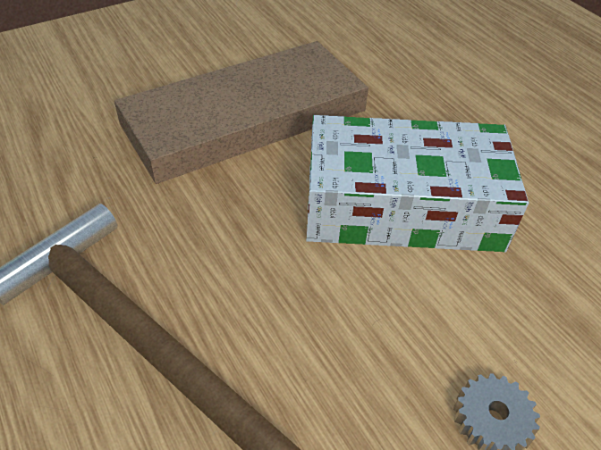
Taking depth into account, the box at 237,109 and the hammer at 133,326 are 259mm apart.
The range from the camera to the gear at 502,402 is 414mm.
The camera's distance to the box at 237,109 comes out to 598mm.
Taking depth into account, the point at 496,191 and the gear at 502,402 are 167mm apart.
